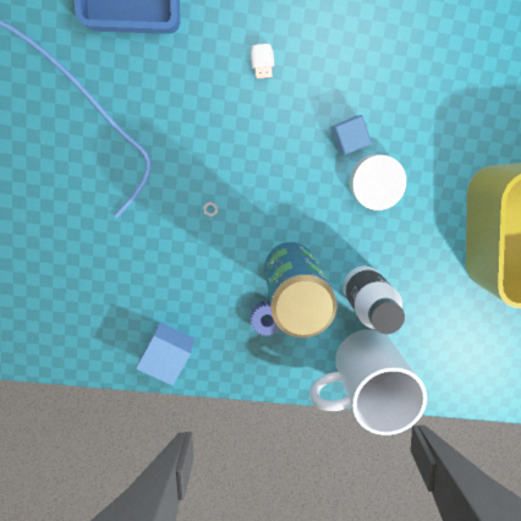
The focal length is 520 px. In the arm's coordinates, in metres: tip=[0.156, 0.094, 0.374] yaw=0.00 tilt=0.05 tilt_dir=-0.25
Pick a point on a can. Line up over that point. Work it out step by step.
Can: pixel (299, 291)
Where the gripper would land: (264, 241)
Error right in the picture ≈ 0.021 m
Error up in the picture ≈ -0.013 m
Picture right, in the arm's axes = (cos(yaw), sin(yaw)) = (cos(0.00), sin(0.00)) = (1.000, 0.000)
Picture up, in the arm's axes = (-sin(yaw), cos(yaw)) = (0.000, 1.000)
Move = error right * picture right + error up * picture up = 0.021 * (1.000, 0.000) + (-0.013) * (0.000, 1.000) = (0.021, -0.013) m
Goal = tip + move = (0.156, 0.094) + (0.021, -0.013) = (0.177, 0.081) m
Length of the move = sqrt(0.021^2 + (-0.013)^2) = 0.025 m
Lined up already (within 0.02 m)? 0.025 >= 0.02, so no
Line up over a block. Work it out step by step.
Block: pixel (351, 135)
Where the gripper would land: (264, 241)
Error right in the picture ≈ 0.081 m
Error up in the picture ≈ 0.103 m
Picture right, in the arm's axes = (cos(yaw), sin(yaw)) = (cos(0.00), sin(0.00)) = (1.000, 0.000)
Picture up, in the arm's axes = (-sin(yaw), cos(yaw)) = (0.000, 1.000)
Move = error right * picture right + error up * picture up = 0.081 * (1.000, 0.000) + 0.103 * (0.000, 1.000) = (0.081, 0.103) m
Goal = tip + move = (0.156, 0.094) + (0.081, 0.103) = (0.237, 0.197) m
Length of the move = sqrt(0.081^2 + 0.103^2) = 0.131 m
Lined up already (within 0.02 m)? 0.131 >= 0.02, so no
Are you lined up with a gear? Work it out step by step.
Gear: pixel (259, 323)
Where the gripper would land: (264, 241)
Error right in the picture ≈ -0.007 m
Error up in the picture ≈ -0.082 m
Picture right, in the arm's axes = (cos(yaw), sin(yaw)) = (cos(0.00), sin(0.00)) = (1.000, 0.000)
Picture up, in the arm's axes = (-sin(yaw), cos(yaw)) = (0.000, 1.000)
Move = error right * picture right + error up * picture up = -0.007 * (1.000, 0.000) + (-0.082) * (0.000, 1.000) = (-0.007, -0.082) m
Goal = tip + move = (0.156, 0.094) + (-0.007, -0.082) = (0.149, 0.012) m
Length of the move = sqrt((-0.007)^2 + (-0.082)^2) = 0.082 m
Lined up (within 0.02 m)? 0.082 >= 0.02, so no
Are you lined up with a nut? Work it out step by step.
Nut: pixel (207, 212)
Where the gripper would land: (264, 241)
Error right in the picture ≈ -0.056 m
Error up in the picture ≈ 0.032 m
Picture right, in the arm's axes = (cos(yaw), sin(yaw)) = (cos(0.00), sin(0.00)) = (1.000, 0.000)
Picture up, in the arm's axes = (-sin(yaw), cos(yaw)) = (0.000, 1.000)
Move = error right * picture right + error up * picture up = -0.056 * (1.000, 0.000) + 0.032 * (0.000, 1.000) = (-0.056, 0.032) m
Goal = tip + move = (0.156, 0.094) + (-0.056, 0.032) = (0.100, 0.126) m
Length of the move = sqrt((-0.056)^2 + 0.032^2) = 0.064 m
Lined up (within 0.02 m)? 0.064 >= 0.02, so no
